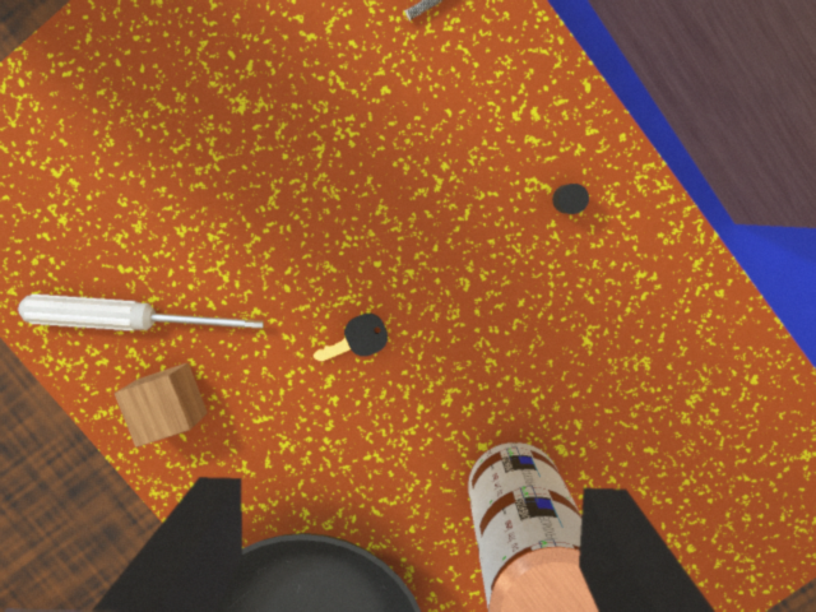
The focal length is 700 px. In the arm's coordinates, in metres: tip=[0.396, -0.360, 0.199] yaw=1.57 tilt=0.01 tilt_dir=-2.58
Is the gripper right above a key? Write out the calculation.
Key: pixel (358, 338)
Where the gripper would land: (417, 328)
Offset right in the picture ≈ -0.033 m
Offset up in the picture ≈ -0.006 m
Picture right, in the arm's axes = (cos(yaw), sin(yaw)) = (cos(1.57), sin(1.57)) = (0.001, 1.000)
Picture up, in the arm's axes = (-sin(yaw), cos(yaw)) = (-1.000, 0.001)
Move = offset right · picture right + offset up · picture up = -0.033 · (0.001, 1.000) + (-0.006) · (-1.000, 0.001) = (0.006, -0.033) m
Goal = tip + move = (0.396, -0.360) + (0.006, -0.033) = (0.402, -0.393) m
Distance to move = √(0.006² + (-0.033)²) = 0.034 m
Lined up (within 0.02 m)? 0.034 ≥ 0.02, so no
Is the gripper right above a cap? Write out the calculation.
Cap: pixel (570, 199)
Where the gripper would land: (417, 328)
Offset right in the picture ≈ 0.079 m
Offset up in the picture ≈ 0.074 m
Picture right, in the arm's axes = (cos(yaw), sin(yaw)) = (cos(1.57), sin(1.57)) = (0.001, 1.000)
Picture up, in the arm's axes = (-sin(yaw), cos(yaw)) = (-1.000, 0.001)
Move = offset right · picture right + offset up · picture up = 0.079 · (0.001, 1.000) + 0.074 · (-1.000, 0.001) = (-0.074, 0.079) m
Goal = tip + move = (0.396, -0.360) + (-0.074, 0.079) = (0.322, -0.281) m
Distance to move = √((-0.074)² + 0.079²) = 0.108 m
Lined up (within 0.02 m)? 0.108 ≥ 0.02, so no
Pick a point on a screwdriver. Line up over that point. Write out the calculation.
Screwdriver: pixel (110, 314)
Where the gripper would land: (417, 328)
Offset right in the picture ≈ -0.169 m
Offset up in the picture ≈ 0.007 m
Picture right, in the arm's axes = (cos(yaw), sin(yaw)) = (cos(1.57), sin(1.57)) = (0.001, 1.000)
Picture up, in the arm's axes = (-sin(yaw), cos(yaw)) = (-1.000, 0.001)
Move = offset right · picture right + offset up · picture up = -0.169 · (0.001, 1.000) + 0.007 · (-1.000, 0.001) = (-0.007, -0.169) m
Goal = tip + move = (0.396, -0.360) + (-0.007, -0.169) = (0.389, -0.529) m
Distance to move = √((-0.007)² + (-0.169)²) = 0.169 m
Lined up to begin with (within 0.02 m)? 0.169 ≥ 0.02, so no
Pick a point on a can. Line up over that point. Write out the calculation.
Can: pixel (527, 533)
Where the gripper would land: (417, 328)
Offset right in the picture ≈ 0.049 m
Offset up in the picture ≈ -0.066 m
Picture right, in the arm's axes = (cos(yaw), sin(yaw)) = (cos(1.57), sin(1.57)) = (0.001, 1.000)
Picture up, in the arm's axes = (-sin(yaw), cos(yaw)) = (-1.000, 0.001)
Move = offset right · picture right + offset up · picture up = 0.049 · (0.001, 1.000) + (-0.066) · (-1.000, 0.001) = (0.066, 0.049) m
Goal = tip + move = (0.396, -0.360) + (0.066, 0.049) = (0.462, -0.311) m
Distance to move = √(0.066² + 0.049²) = 0.082 m
Lined up to begin with (within 0.02 m)? 0.082 ≥ 0.02, so no
